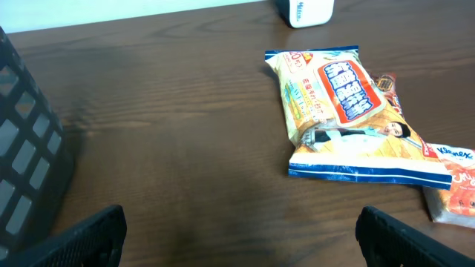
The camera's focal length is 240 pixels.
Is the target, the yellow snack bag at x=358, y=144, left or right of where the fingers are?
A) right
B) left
A) right
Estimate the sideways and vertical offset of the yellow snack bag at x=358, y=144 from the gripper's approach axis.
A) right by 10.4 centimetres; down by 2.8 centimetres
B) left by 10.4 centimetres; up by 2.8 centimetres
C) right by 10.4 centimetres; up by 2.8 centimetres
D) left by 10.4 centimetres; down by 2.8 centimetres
A) right by 10.4 centimetres; down by 2.8 centimetres
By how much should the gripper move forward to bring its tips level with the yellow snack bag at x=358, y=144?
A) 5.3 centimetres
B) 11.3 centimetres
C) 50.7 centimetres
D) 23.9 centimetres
B) 11.3 centimetres
